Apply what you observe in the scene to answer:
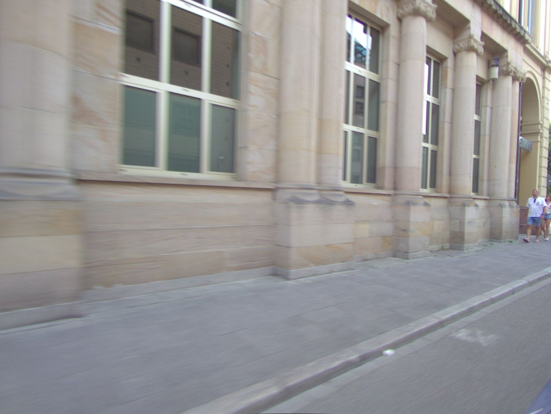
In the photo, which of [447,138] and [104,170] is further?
[447,138]

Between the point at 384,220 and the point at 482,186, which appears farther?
the point at 482,186

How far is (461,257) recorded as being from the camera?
26.4 ft

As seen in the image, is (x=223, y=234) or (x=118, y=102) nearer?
(x=118, y=102)

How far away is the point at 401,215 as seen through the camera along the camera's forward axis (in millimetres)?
7905

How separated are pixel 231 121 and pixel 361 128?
3.37 m

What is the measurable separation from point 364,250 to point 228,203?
3.41m

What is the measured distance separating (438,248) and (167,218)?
7.48m

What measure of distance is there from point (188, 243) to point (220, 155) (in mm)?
1574

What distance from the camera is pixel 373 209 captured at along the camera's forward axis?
24.8 feet

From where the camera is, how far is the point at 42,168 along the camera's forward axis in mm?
3657

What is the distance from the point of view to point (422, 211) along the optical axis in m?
7.96

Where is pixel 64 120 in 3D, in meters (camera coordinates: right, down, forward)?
(-2.31, -0.92, 3.87)

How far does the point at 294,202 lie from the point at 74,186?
3.05 meters

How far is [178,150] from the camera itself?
530cm

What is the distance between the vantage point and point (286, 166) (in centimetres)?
587

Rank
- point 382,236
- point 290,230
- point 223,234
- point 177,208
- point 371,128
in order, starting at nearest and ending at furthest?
point 177,208 < point 223,234 < point 290,230 < point 382,236 < point 371,128

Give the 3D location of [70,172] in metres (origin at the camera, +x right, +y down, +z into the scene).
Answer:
(-2.32, -0.38, 4.00)

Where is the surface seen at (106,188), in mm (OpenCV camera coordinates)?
(-2127, -229, 4413)

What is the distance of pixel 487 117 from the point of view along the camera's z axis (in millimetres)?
11350

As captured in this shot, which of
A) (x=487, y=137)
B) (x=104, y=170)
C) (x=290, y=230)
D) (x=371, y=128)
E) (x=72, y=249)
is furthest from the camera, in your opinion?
(x=487, y=137)

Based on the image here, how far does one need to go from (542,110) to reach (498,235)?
673 centimetres

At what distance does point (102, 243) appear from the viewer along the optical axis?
4.31 metres
